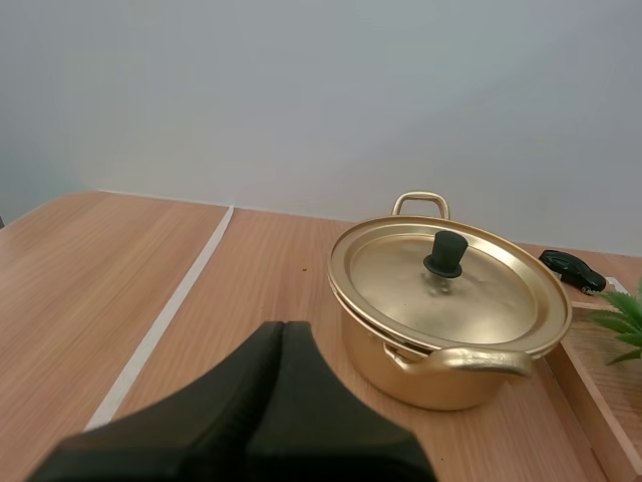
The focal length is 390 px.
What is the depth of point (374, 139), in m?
0.451
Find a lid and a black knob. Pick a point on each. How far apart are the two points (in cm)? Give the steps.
Lid: at (435, 283), depth ≈ 26.9 cm
Black knob: at (448, 248), depth ≈ 27.0 cm
Offset across the image ≈ 2.6 cm
Depth offset = 27.0 − 26.9 = 0.1 cm
Distance = √(offset across the image² + depth offset²) = √(2.6² + 0.1²) = 2.6 cm
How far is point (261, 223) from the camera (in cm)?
47.9
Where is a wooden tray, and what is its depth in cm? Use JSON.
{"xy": [603, 394], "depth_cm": 28.7}
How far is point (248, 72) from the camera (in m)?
0.424
